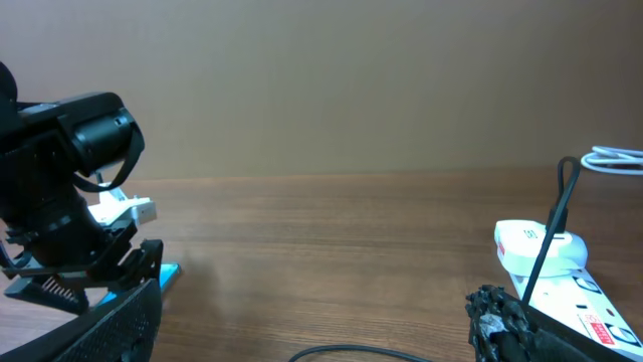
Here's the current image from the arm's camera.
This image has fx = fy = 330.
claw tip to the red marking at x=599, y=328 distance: 28 cm
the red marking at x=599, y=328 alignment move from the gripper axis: 22 cm right, then 14 cm down
